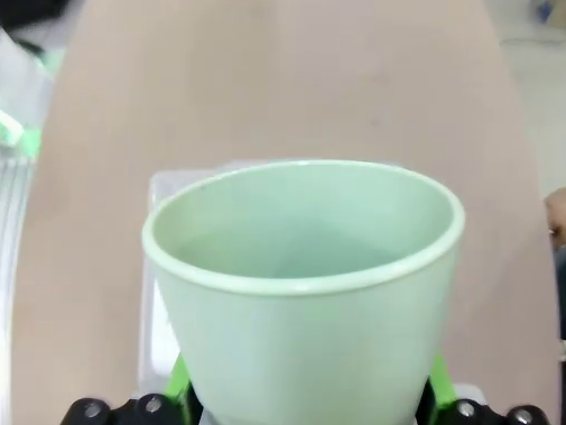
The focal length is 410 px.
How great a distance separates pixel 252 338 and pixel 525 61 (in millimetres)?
2010

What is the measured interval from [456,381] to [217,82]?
0.414m

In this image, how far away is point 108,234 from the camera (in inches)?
15.89

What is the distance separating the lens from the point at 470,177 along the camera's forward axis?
39.8 cm

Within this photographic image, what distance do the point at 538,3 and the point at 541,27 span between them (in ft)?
0.496

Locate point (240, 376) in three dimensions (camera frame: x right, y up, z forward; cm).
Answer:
(-0.9, -3.4, 7.9)

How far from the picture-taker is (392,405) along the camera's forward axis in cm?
8.8

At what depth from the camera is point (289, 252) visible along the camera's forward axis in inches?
5.42

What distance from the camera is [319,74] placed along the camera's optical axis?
1.480ft

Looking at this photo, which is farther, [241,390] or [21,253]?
[21,253]

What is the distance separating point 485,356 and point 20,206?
0.696 m

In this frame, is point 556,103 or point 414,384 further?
point 556,103

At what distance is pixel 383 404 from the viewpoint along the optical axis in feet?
0.279

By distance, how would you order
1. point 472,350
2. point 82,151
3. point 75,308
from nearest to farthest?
point 472,350 < point 75,308 < point 82,151

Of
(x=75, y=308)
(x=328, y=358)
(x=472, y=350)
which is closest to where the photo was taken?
(x=328, y=358)

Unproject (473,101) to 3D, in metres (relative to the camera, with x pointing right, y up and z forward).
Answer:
(0.225, 0.132, 0.430)

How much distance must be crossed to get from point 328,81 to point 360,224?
35.5 cm

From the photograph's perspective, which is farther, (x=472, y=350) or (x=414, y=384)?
(x=472, y=350)

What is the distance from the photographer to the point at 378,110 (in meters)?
0.430

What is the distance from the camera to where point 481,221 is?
38.2 cm

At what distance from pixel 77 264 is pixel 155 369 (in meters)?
0.175

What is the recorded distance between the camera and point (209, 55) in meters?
0.473

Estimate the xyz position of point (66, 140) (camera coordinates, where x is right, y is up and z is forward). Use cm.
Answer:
(-26.9, 9.0, 44.8)
